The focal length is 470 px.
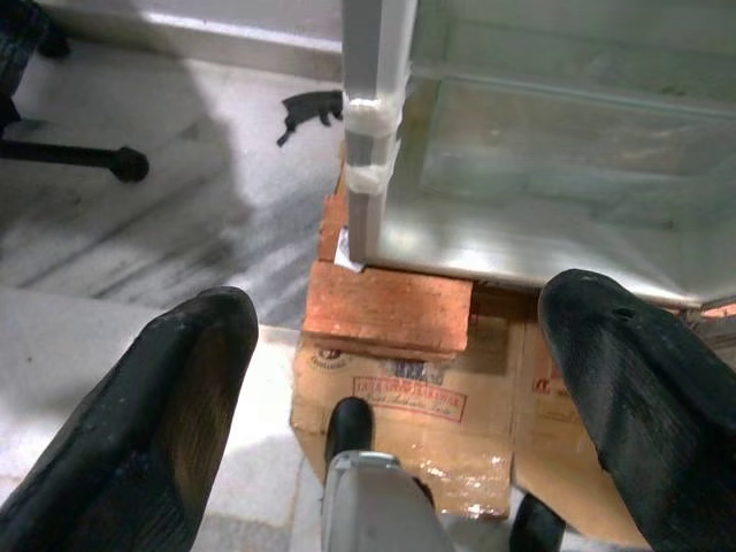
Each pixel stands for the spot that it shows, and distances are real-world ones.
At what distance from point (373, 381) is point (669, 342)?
65.4cm

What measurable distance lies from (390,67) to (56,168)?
0.808 meters

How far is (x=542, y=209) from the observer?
0.541m

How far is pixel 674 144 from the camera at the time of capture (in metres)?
0.391

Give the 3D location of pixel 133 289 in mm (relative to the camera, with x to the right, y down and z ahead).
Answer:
(-372, 21, 731)

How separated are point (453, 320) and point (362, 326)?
0.109 meters

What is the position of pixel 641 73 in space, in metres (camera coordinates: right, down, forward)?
(0.252, -0.189, 0.431)

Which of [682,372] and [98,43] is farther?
[98,43]

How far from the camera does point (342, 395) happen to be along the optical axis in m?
0.695

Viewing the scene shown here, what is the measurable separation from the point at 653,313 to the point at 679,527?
31mm

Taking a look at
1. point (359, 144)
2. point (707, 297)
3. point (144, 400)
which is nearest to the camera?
point (144, 400)

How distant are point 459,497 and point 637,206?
18.00 inches

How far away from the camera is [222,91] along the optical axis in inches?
32.42

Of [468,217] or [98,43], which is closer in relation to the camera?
[468,217]

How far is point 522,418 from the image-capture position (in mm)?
700

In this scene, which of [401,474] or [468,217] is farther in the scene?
[468,217]

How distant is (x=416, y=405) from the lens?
2.286ft

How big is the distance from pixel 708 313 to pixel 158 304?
744 millimetres

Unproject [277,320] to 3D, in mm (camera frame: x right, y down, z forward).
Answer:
(-144, 69, 726)

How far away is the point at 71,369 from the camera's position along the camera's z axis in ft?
2.290

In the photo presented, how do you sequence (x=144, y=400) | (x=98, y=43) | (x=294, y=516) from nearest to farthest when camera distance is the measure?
(x=144, y=400)
(x=294, y=516)
(x=98, y=43)

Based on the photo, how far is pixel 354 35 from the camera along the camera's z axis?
0.202m

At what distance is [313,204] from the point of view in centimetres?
77.5
